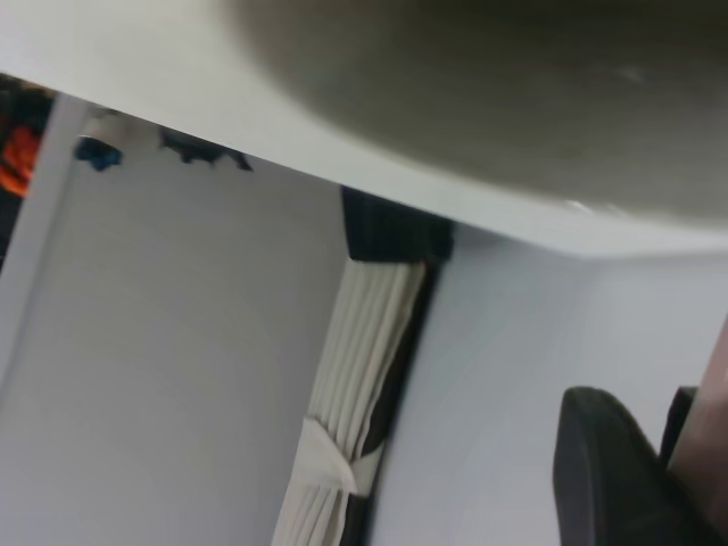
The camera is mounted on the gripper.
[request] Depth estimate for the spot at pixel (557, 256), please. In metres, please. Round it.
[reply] roughly 0.81 m
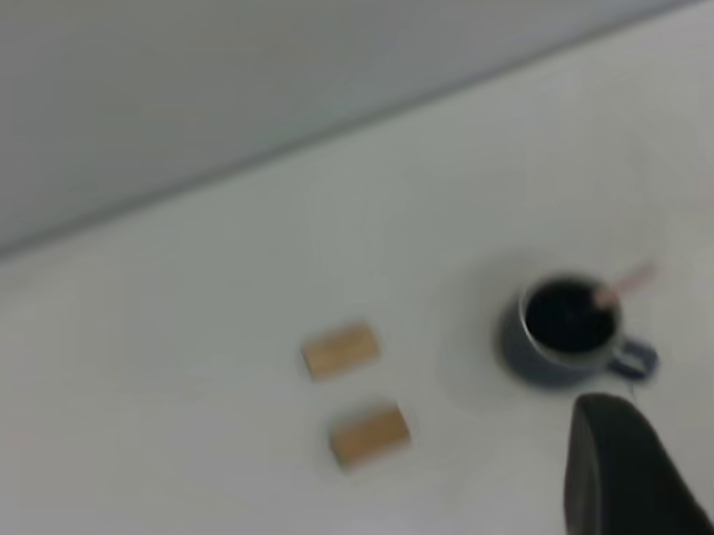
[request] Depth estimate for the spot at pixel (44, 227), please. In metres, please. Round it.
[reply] roughly 0.75 m
